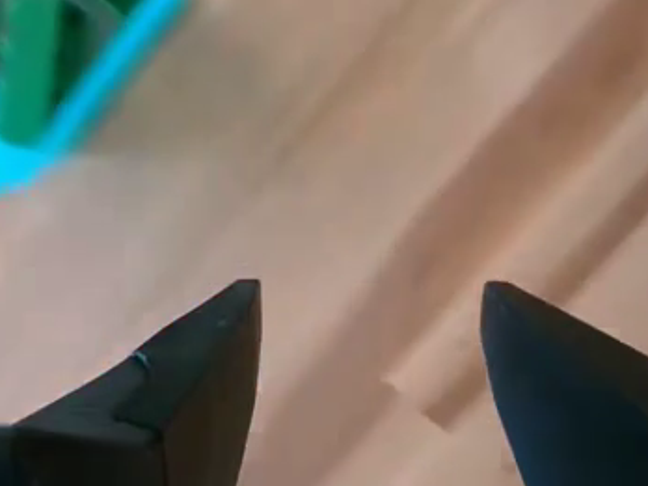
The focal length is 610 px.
Q: how much do i slide the jaws over and up or down so they're lined up on the green block seen at (43, 45)
A: 12.9 centimeters left, 3.3 centimeters up.
Q: how far do the fingers have to go forward to get to the green block seen at (43, 45)
A: 16.1 centimeters.
